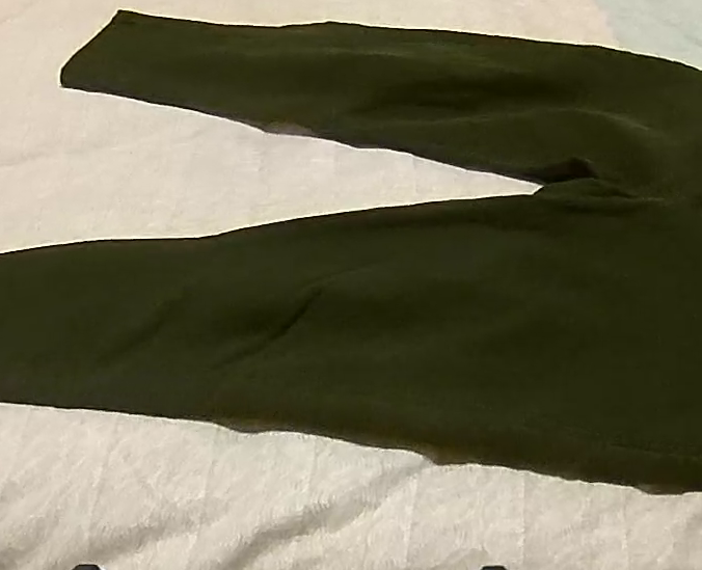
Is pixel x=453, y=208 more distant from the camera than 40 cm?
A: No B: Yes
B

How far off is pixel x=324, y=390 from whoever took this picture?
A: 53 cm B: 29 cm C: 16 cm D: 8 cm
A

Now find how far pixel x=682, y=163 is from pixel x=324, y=390.
A: 39 cm B: 84 cm C: 181 cm
A

How far into the scene is pixel x=622, y=454, counting from the camera?
A: 83 cm B: 29 cm C: 17 cm D: 49 cm
D

What distance is pixel x=2, y=490 from the camera at?
A: 141 cm B: 51 cm C: 85 cm D: 31 cm
B

I want to know how far pixel x=622, y=454 is from pixel x=2, y=490.
A: 26 cm B: 74 cm C: 15 cm D: 44 cm
D

Tell me the distance from the viewpoint to pixel x=628, y=52.
A: 77 cm B: 127 cm
A

